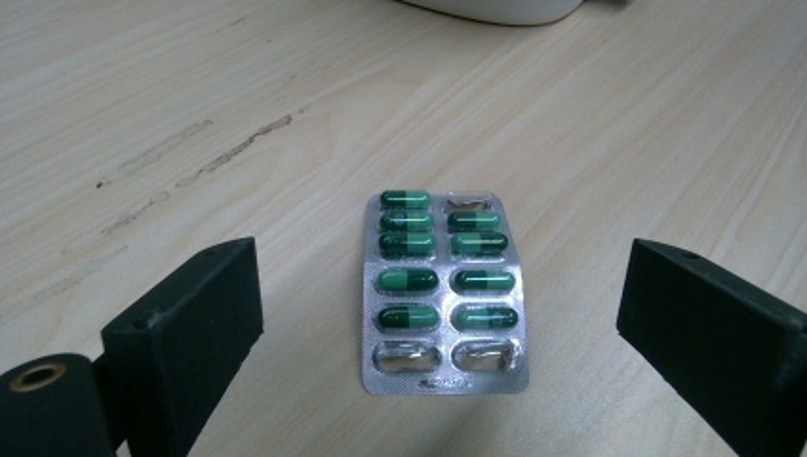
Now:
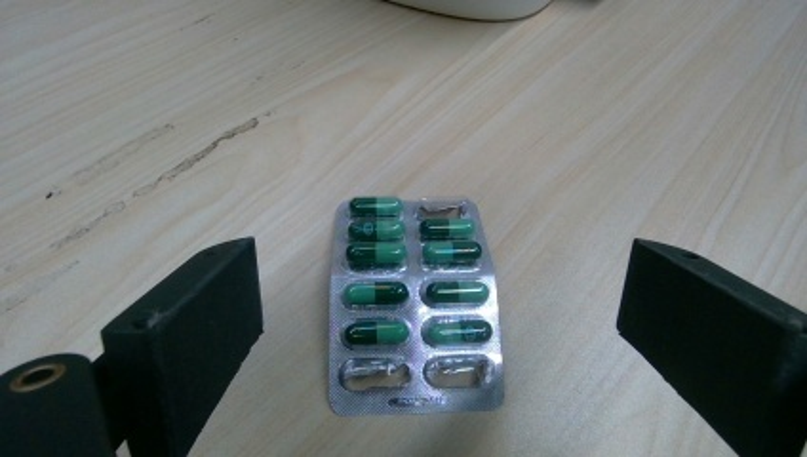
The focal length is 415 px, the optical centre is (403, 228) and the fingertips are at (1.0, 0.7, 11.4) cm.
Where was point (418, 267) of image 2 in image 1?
[447, 257]
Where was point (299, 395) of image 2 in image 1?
[334, 374]
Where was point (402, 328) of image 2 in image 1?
[432, 313]
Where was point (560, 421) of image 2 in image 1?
[582, 406]
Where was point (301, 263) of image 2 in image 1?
[335, 252]
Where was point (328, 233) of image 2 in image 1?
[360, 223]
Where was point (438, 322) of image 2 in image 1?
[466, 309]
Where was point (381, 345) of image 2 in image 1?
[412, 329]
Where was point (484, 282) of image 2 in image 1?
[510, 271]
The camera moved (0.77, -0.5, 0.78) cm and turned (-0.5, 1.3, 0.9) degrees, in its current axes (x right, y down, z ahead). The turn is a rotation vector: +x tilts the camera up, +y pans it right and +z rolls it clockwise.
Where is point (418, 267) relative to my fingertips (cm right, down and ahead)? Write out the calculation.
Same point in image 1: (447, 257)
Lens distortion: small
Without the rotation = (447, 257) rotated by (0.5, -1.3, -0.9) degrees = (438, 253)
Disparity in x = 438 − 418 = 20 px
Pixels from centre = 438 − 403 = 35 px
Depth = (focal length × move right − pixels from centre × move ahead) ÷ disparity = (415 × 0.77 − 35 × 0.78) ÷ 20 = (319.55 − 27.3) ÷ 20 = 292.25 ÷ 20 = 14.6 cm
Right of the camera = (x − centre x) × depth ÷ focal length = (418 − 403) × 14.6 ÷ 415 = 0.5 cm
Down from the camera = (y − centre y) × depth ÷ focal length = (267 − 228) × 14.6 ÷ 415 = 1.4 cm
From the fingertips = (right, down, depth) − fingertips = (0.5, 1.4, 14.6) − (1.0, 0.7, 11.4) = (-0.5, 0.7, 3.2) cm
Would closing now pinch that exact spot? no
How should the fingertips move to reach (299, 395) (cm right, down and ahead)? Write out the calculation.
Same point in image 1: (334, 374)
Lens distortion: small
Without the rotation = (334, 374) rotated by (0.5, -1.3, -0.9) degrees = (327, 372)
Disparity in x = 327 − 299 = 28 px
Pixels from centre = 327 − 403 = -76 px
Depth = (focal length × move right − pixels from centre × move ahead) ÷ disparity = (415 × 0.77 − (-76) × 0.78) ÷ 28 = (319.55 − (-59.28)) ÷ 28 = 378.83 ÷ 28 = 13.5 cm
Right of the camera = (x − centre x) × depth ÷ focal length = (299 − 403) × 13.5 ÷ 415 = -3.4 cm
Down from the camera = (y − centre y) × depth ÷ focal length = (395 − 228) × 13.5 ÷ 415 = 5.4 cm
From the fingertips = (right, down, depth) − fingertips = (-3.4, 5.4, 13.5) − (1.0, 0.7, 11.4) = (-4.4, 4.7, 2.1) cm
Would closing now pinch that exact spot? no
